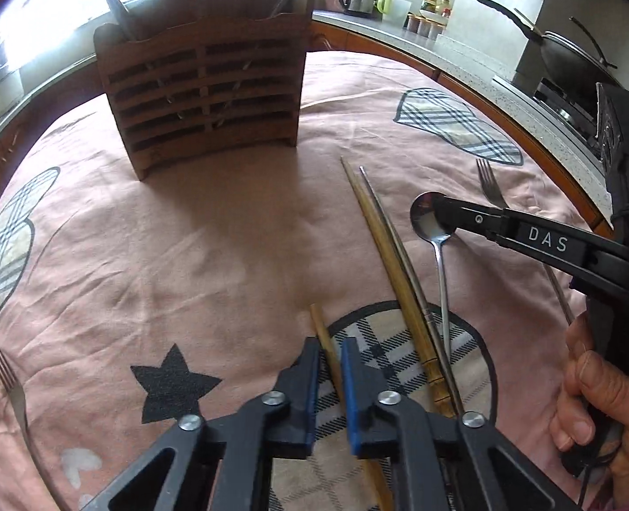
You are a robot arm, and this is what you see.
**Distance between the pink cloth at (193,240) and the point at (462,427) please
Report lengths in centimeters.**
15.3 cm.

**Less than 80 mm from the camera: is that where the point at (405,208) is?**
No.

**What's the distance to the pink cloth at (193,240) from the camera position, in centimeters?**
14.6 cm.

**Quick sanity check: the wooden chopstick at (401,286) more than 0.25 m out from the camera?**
No.

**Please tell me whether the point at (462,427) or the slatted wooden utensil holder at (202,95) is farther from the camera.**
The slatted wooden utensil holder at (202,95).

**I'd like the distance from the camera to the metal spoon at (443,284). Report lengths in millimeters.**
141 mm.

